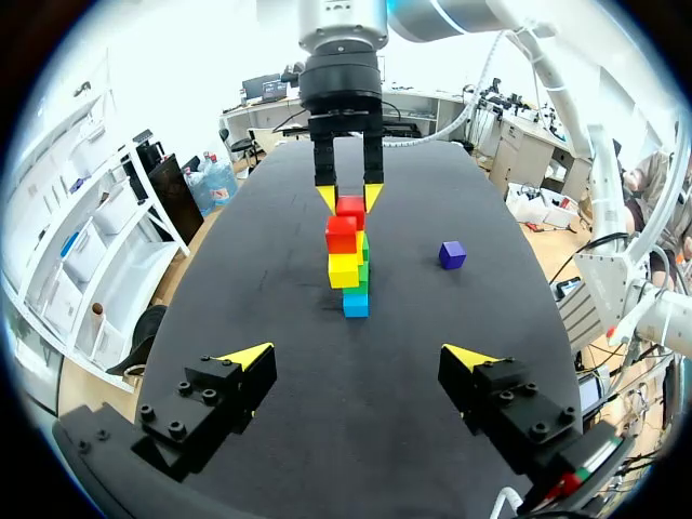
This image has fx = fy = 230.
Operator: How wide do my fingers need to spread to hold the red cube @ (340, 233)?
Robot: Around 0.029 m
